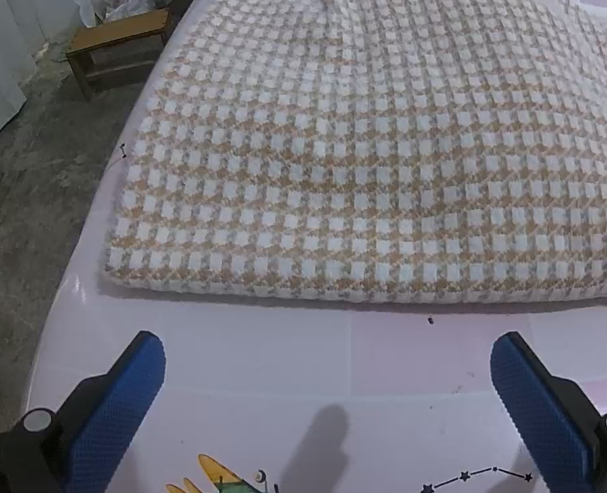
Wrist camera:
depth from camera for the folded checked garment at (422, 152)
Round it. 0.19 metres
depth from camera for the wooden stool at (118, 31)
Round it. 0.85 metres
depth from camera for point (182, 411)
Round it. 0.16 metres
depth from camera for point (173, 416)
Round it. 0.16 metres
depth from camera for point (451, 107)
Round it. 0.19 metres
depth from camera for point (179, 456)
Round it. 0.15 metres
